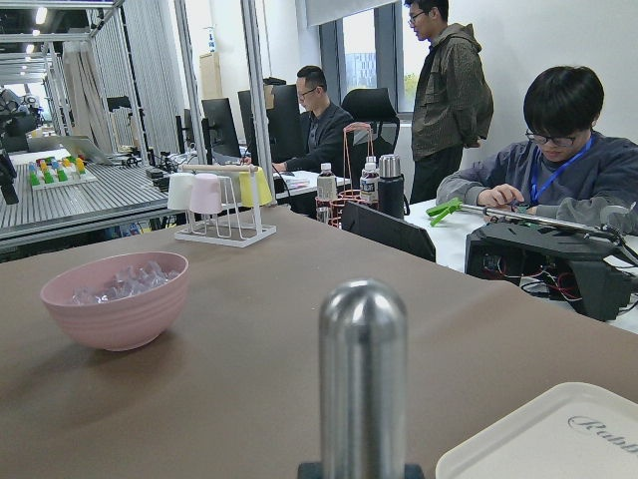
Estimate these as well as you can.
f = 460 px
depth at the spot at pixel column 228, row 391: 534 mm
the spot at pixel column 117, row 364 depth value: 613 mm
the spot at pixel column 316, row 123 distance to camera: 2836 mm
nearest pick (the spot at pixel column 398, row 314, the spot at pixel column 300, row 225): the spot at pixel column 398, row 314
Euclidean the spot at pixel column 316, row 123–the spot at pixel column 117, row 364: 2401 mm
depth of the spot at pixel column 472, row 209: 1459 mm
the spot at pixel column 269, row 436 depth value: 457 mm
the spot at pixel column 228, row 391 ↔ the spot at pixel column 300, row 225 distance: 701 mm
